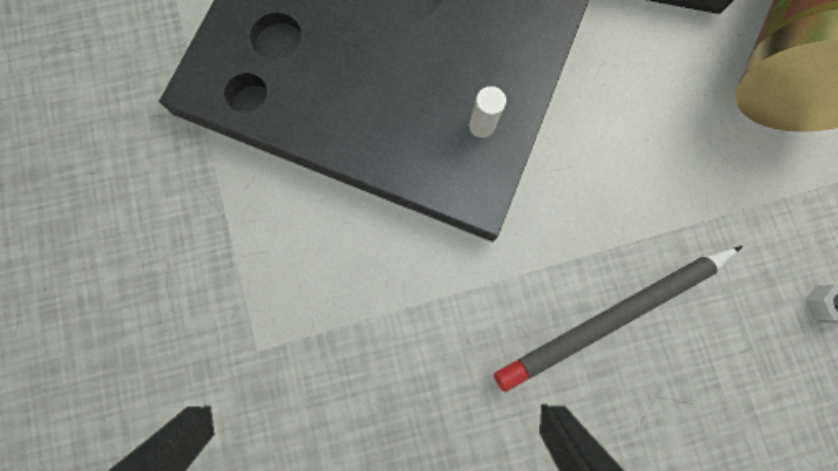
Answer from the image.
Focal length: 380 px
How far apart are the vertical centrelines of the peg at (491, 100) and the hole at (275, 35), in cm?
10.5 cm

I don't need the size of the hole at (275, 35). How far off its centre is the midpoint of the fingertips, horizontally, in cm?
17.1 cm

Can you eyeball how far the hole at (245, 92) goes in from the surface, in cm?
0.9 cm

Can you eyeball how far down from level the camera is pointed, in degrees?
76°

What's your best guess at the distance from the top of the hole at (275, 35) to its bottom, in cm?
0.6 cm

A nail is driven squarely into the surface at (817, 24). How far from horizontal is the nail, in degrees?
40°

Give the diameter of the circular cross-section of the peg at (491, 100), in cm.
1.2 cm

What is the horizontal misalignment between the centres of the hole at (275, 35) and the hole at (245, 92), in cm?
3.1 cm

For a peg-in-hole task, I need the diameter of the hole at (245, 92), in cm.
1.9 cm

